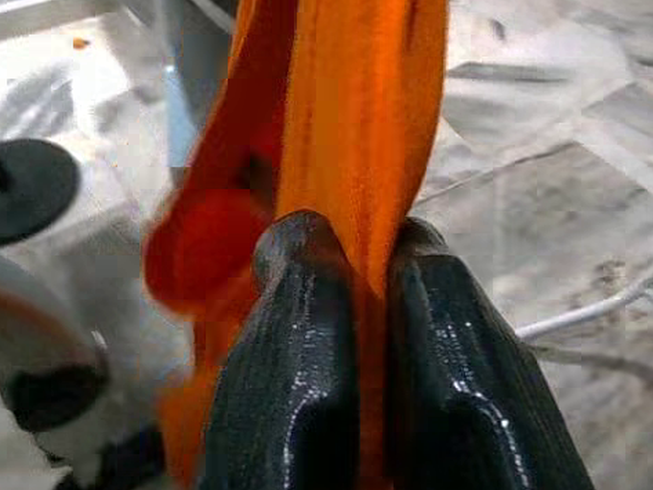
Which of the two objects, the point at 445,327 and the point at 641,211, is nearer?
the point at 445,327

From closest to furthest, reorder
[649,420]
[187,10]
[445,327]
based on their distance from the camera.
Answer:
[445,327]
[187,10]
[649,420]

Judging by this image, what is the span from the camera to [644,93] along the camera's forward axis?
1.356 metres

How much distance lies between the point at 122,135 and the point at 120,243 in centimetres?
30.8

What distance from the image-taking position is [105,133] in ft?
4.042

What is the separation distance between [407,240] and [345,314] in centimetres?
1.6

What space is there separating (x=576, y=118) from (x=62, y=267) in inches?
45.03

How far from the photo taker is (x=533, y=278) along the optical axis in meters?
1.020

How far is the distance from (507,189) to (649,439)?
20.19 inches

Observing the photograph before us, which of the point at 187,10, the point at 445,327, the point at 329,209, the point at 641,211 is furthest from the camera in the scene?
the point at 641,211

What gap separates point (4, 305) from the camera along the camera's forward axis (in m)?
0.466

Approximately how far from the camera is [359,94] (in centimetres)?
8.1

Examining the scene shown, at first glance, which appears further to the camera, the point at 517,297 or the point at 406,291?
the point at 517,297

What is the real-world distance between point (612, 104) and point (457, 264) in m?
1.460

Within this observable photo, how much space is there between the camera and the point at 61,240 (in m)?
1.049

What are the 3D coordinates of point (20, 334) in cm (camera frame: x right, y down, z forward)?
(-26.9, 7.9, 48.8)

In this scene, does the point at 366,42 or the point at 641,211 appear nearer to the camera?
the point at 366,42

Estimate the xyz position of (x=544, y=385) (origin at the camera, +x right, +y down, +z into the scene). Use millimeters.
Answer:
(25, 16, 65)

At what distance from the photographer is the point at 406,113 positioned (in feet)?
0.252

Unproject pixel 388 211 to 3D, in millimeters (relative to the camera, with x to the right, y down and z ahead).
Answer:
(8, -4, 76)

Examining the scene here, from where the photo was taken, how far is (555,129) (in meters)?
1.269

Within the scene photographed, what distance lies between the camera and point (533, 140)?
4.085 feet

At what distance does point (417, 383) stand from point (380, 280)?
1.6 centimetres
